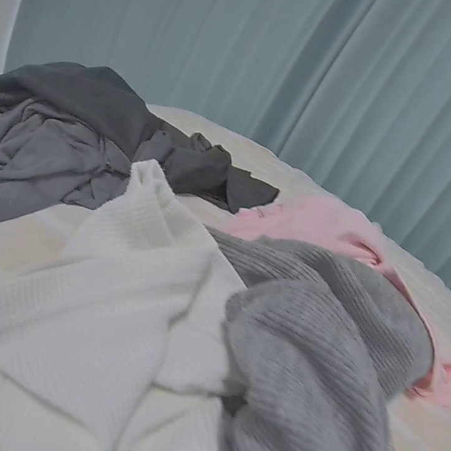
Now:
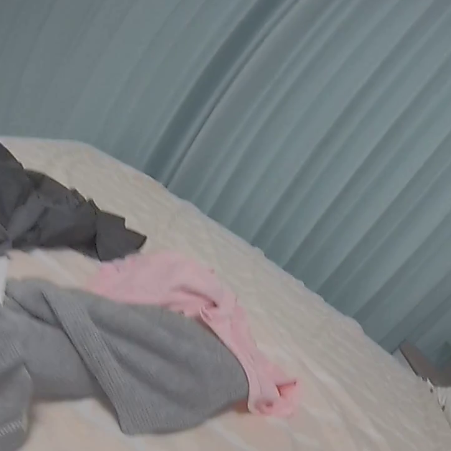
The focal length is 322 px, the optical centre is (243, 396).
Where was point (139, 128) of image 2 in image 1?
[246, 98]
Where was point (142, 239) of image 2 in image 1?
[275, 191]
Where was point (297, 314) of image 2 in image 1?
[427, 296]
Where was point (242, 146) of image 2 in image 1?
[357, 116]
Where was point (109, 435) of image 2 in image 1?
hidden
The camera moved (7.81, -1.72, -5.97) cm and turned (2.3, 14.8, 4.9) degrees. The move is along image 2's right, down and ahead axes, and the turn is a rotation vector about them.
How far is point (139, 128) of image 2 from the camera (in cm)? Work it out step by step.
Same point in image 1: (246, 98)
Lens distortion: too large to triangulate
Estimated depth ≈ 97.3 cm
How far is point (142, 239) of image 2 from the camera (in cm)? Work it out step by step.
Same point in image 1: (275, 191)
Lens distortion: too large to triangulate
Estimated depth ≈ 48.4 cm
